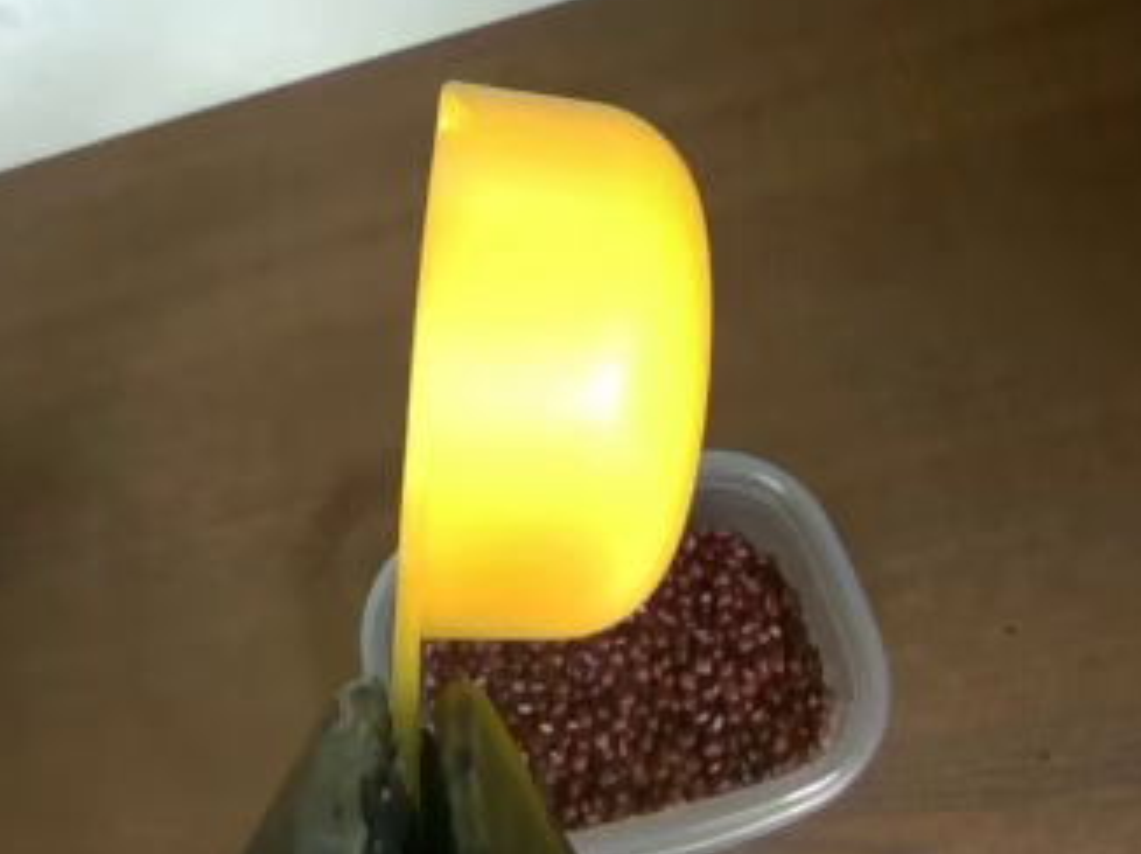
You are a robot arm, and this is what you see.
Q: Ignore everything else; how wide is the yellow scoop? Spell it out.
A: three centimetres
Q: The yellow scoop — how long is it? Spell it out.
A: five centimetres
